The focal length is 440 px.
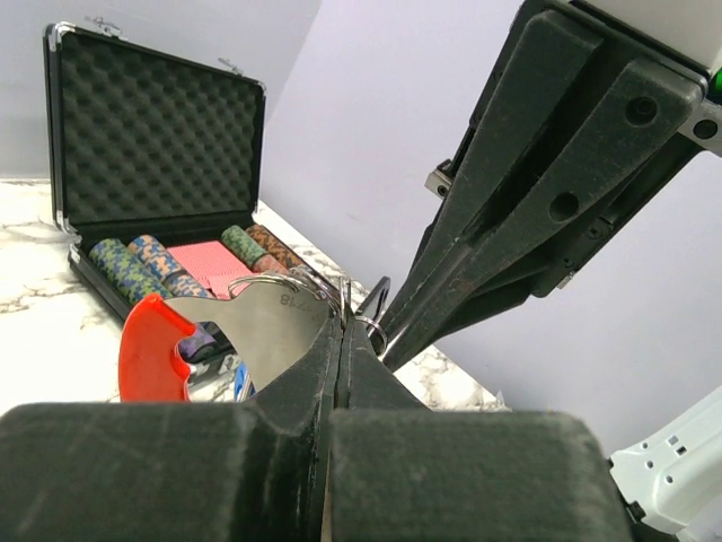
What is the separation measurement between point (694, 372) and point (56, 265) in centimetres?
84.0

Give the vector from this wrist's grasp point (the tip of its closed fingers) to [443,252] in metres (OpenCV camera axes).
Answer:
(0.034, -0.027, 0.002)

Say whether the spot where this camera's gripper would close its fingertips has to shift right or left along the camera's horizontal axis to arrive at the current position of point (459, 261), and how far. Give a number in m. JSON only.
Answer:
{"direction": "right", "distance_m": 0.039}

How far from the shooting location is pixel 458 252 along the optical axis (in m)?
0.150

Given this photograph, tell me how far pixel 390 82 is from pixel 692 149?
27.24 inches

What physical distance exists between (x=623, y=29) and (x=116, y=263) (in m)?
0.484

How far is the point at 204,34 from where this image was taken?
0.652 meters

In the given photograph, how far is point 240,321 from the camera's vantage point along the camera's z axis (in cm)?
15.1

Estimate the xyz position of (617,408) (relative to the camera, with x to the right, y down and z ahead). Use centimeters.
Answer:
(39.9, 20.7, 68.9)

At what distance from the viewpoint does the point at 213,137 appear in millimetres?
619

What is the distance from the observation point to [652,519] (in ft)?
1.233

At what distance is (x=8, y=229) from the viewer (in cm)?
48.5

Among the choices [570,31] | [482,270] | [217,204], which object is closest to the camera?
[570,31]

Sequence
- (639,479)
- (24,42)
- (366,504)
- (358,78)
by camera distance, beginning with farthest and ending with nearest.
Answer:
(358,78), (24,42), (639,479), (366,504)

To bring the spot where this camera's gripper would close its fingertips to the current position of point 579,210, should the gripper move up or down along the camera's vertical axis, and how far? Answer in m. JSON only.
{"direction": "up", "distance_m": 0.038}

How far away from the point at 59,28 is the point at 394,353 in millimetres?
473

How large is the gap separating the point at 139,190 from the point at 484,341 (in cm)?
58.0

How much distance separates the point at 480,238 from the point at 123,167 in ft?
1.648

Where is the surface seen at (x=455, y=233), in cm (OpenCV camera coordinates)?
(3.1, -1.5, 14.9)

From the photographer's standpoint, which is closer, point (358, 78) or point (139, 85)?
point (139, 85)

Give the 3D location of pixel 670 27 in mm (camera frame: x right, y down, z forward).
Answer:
(73, -59, 104)

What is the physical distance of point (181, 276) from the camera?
49.6 centimetres

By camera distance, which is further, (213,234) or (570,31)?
(213,234)

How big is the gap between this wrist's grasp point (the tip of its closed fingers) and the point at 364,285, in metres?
0.702

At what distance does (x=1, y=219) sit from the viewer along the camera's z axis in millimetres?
492

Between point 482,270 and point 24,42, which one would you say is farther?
point 24,42

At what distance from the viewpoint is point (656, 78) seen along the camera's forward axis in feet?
0.351
